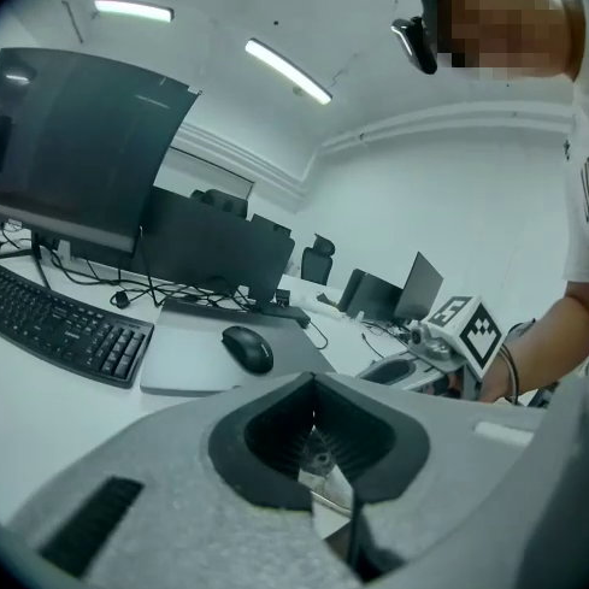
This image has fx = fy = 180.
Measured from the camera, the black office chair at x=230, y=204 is 117.1 cm away.
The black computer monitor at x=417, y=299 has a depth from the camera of 101.7 cm.
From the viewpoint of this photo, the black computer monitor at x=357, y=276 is 87.9 cm away.
